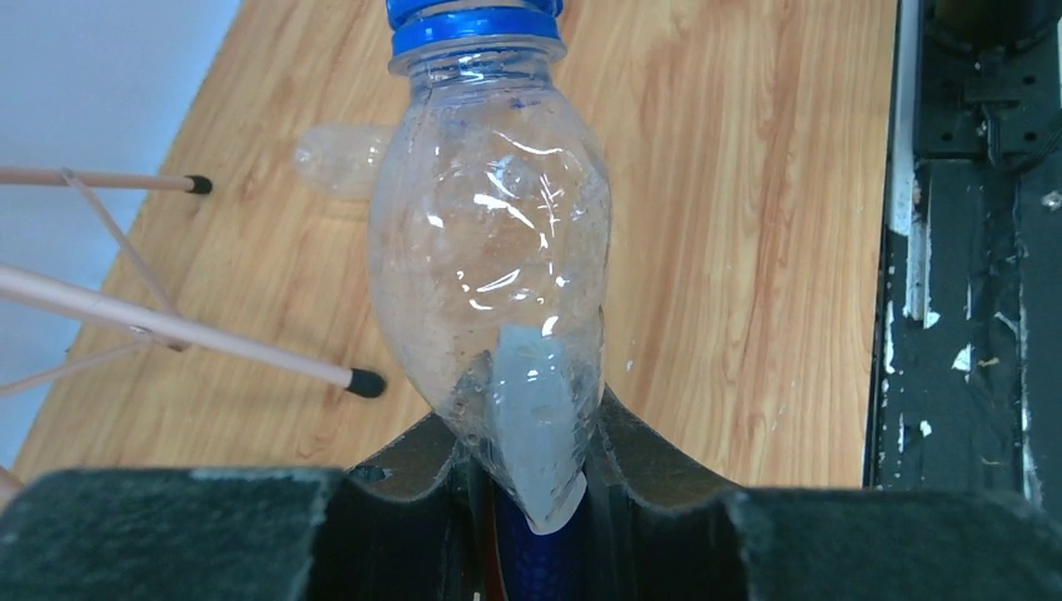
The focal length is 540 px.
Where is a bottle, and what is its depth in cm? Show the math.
Position in the image: (492, 199)
Edges: (369, 259), (605, 269)
Apparent span = sqrt((605 - 369)^2 + (269 - 259)^2) = 236 px
Real span: about 4.0 cm
Distance = focal length * real span / apparent span = 540 * 4.0 / 236 = 9.2 cm
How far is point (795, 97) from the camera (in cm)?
37.8
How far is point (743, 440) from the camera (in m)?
0.314
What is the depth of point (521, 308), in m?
0.083
